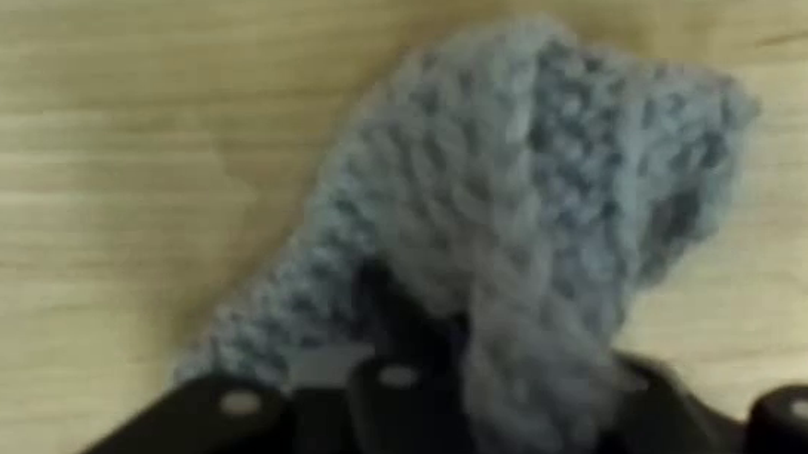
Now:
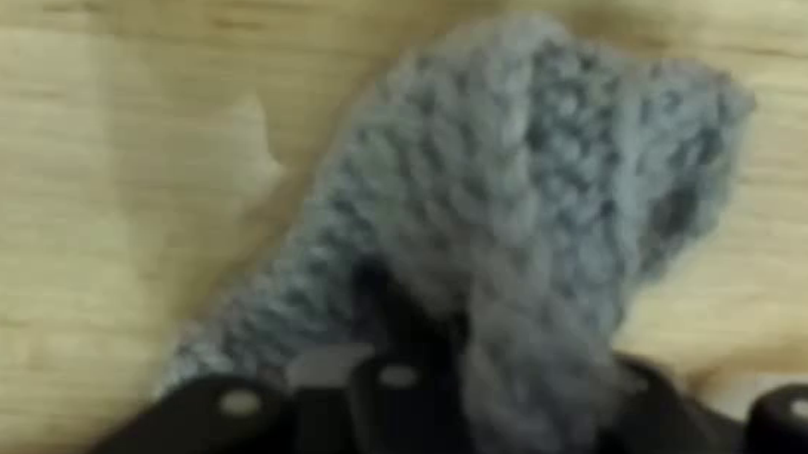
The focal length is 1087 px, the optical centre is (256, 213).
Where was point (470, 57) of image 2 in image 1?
moved
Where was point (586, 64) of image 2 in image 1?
moved
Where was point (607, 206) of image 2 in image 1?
moved
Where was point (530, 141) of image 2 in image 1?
moved
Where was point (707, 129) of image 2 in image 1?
moved
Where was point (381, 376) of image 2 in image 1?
on the gripper
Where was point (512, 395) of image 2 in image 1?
on the gripper
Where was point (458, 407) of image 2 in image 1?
on the gripper
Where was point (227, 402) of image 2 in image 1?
on the gripper
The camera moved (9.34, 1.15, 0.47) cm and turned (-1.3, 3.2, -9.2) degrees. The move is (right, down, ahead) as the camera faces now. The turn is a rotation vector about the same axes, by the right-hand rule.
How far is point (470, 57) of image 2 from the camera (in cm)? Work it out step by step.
Match in image 1: it moved, so can't triangulate
Depth by eye ≈ 13.4 cm
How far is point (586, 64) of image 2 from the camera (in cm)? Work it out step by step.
Match in image 1: it moved, so can't triangulate
Depth by eye ≈ 13.4 cm
